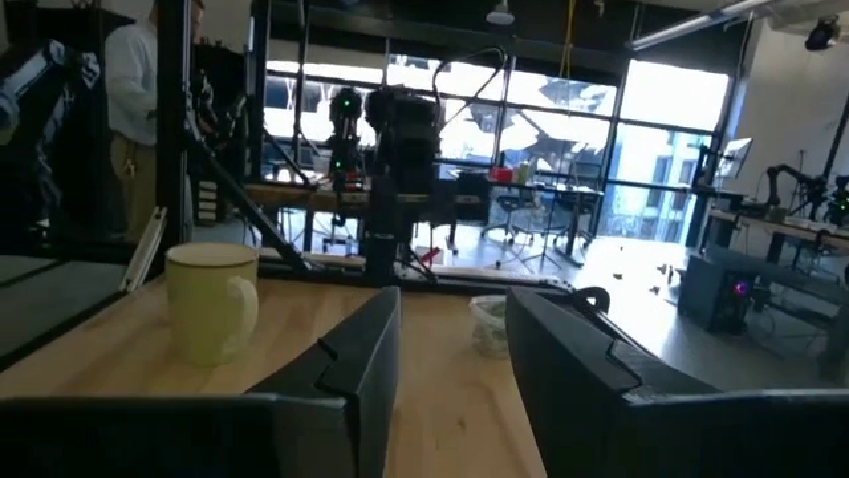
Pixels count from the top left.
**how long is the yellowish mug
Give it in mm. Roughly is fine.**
about 132 millimetres

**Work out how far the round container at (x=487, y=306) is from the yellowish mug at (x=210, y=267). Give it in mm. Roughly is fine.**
about 349 millimetres

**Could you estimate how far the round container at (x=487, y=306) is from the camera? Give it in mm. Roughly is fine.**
about 595 millimetres

